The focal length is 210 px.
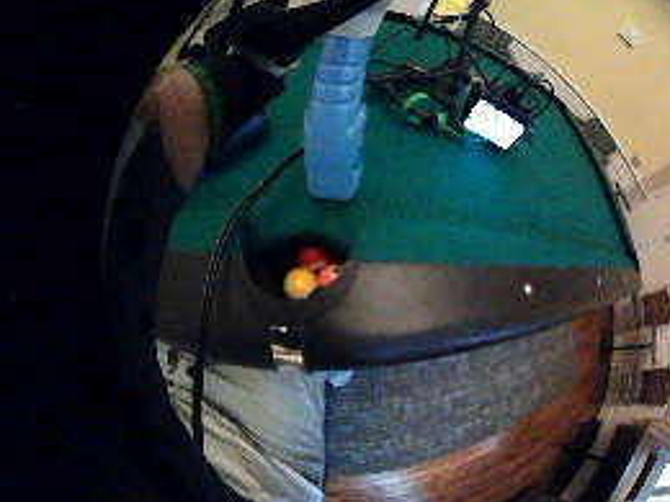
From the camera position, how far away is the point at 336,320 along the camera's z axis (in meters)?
0.193

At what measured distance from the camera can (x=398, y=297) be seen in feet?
0.648

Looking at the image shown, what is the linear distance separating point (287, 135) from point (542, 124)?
81.2 cm

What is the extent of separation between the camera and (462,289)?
196mm

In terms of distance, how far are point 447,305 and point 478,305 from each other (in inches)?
1.58

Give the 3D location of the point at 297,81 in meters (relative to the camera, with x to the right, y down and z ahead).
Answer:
(-0.126, -0.343, 0.367)

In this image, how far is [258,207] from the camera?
27.1 centimetres

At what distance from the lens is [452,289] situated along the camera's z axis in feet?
0.646

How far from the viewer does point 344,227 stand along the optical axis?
25.7 centimetres

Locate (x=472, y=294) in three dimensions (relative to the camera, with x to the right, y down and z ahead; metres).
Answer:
(0.146, 0.052, 0.193)

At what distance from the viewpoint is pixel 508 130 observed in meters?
0.268

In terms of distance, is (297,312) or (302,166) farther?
(302,166)

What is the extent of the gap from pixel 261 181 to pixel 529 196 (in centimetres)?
47.6

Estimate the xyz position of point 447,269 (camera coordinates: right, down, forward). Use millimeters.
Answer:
(119, 21, 205)

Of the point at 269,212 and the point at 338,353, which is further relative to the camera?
the point at 269,212

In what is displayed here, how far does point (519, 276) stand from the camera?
0.196m

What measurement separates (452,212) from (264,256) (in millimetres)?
257

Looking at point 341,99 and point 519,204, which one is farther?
point 519,204

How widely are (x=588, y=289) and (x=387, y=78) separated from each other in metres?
0.600

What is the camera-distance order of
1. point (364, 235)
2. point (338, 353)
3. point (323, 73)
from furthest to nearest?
point (364, 235), point (338, 353), point (323, 73)

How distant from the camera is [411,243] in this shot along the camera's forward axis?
0.238m

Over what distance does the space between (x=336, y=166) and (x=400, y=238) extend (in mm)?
112

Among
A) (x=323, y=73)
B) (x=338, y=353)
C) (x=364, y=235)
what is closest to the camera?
(x=323, y=73)
